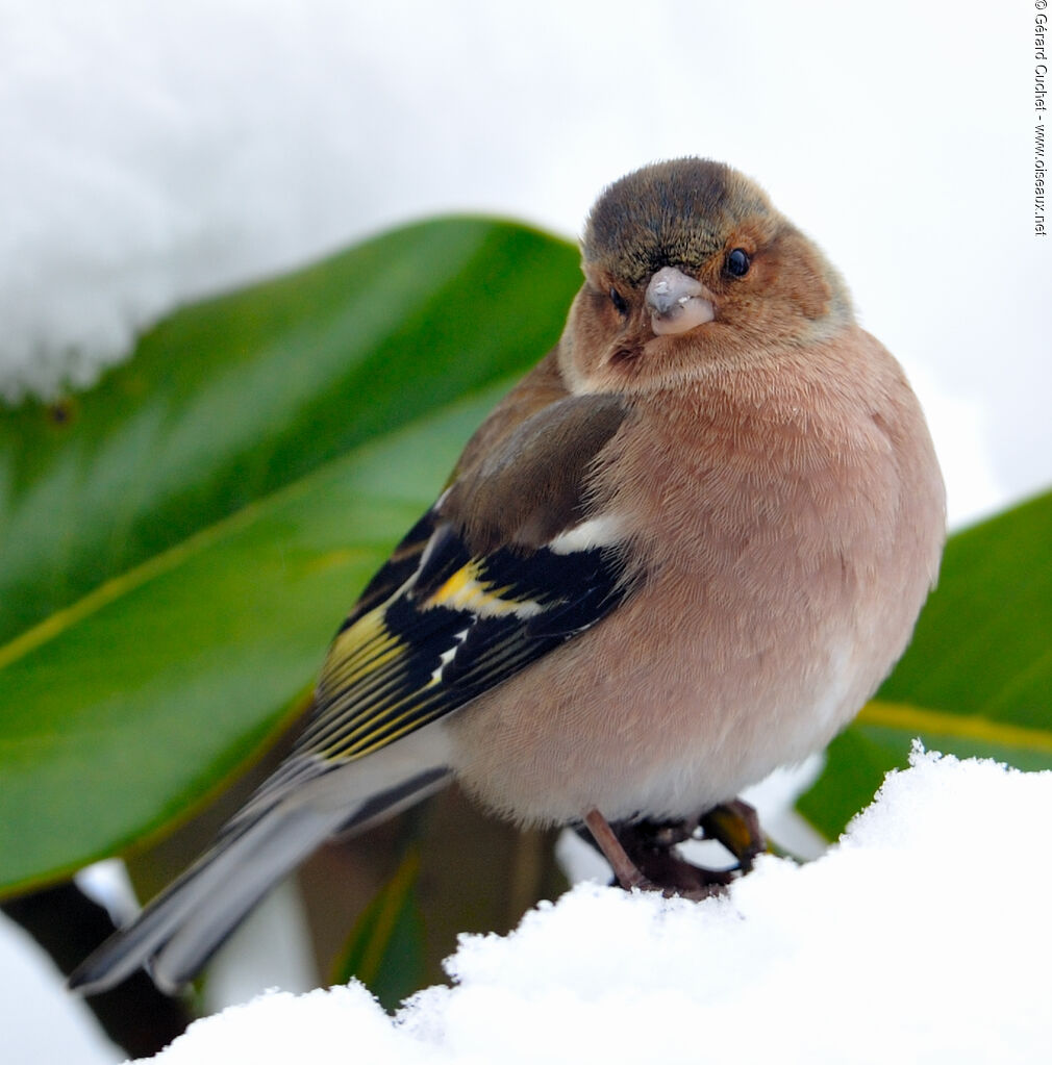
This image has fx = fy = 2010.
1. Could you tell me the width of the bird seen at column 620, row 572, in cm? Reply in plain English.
To grasp the bird seen at column 620, row 572, the gripper must open about 5.7 cm.
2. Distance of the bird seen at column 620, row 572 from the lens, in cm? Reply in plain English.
The image puts the bird seen at column 620, row 572 at a depth of 24.1 cm.
